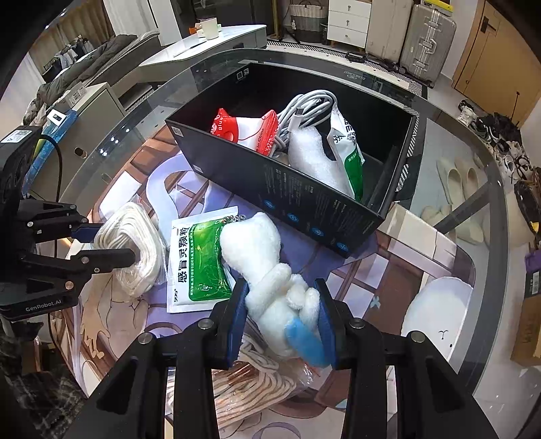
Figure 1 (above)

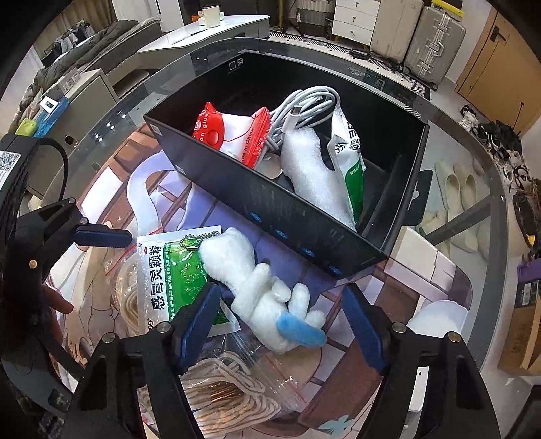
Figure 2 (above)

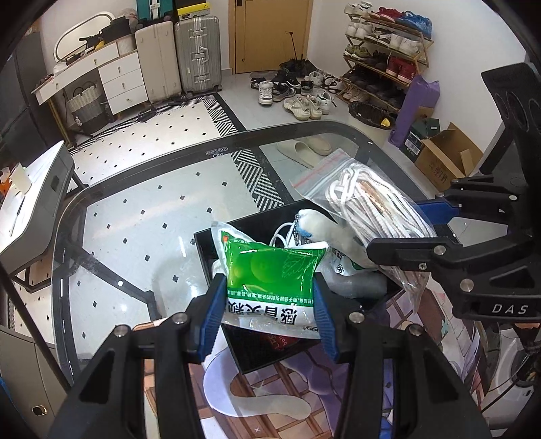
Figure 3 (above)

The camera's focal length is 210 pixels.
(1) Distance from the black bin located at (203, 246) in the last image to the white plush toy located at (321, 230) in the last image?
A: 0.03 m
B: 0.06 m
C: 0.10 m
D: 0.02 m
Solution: C: 0.10 m
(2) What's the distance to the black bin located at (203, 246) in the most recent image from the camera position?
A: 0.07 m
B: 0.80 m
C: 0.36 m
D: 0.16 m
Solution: D: 0.16 m
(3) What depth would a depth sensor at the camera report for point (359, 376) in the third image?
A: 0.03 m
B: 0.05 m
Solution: B: 0.05 m
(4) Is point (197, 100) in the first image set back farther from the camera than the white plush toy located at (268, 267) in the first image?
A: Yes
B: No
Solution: A: Yes
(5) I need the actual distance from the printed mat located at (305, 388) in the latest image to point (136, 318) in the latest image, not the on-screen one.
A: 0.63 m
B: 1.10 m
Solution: A: 0.63 m
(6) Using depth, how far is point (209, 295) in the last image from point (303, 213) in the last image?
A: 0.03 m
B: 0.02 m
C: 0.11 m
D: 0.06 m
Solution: C: 0.11 m
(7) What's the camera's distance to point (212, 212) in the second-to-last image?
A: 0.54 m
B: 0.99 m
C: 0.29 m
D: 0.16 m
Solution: D: 0.16 m
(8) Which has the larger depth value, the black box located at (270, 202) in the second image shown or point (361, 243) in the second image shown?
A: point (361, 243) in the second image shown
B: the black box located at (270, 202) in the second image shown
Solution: B: the black box located at (270, 202) in the second image shown
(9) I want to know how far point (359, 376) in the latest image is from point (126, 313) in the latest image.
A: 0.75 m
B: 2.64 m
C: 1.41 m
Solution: A: 0.75 m
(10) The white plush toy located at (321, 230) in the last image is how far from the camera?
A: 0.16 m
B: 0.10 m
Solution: A: 0.16 m
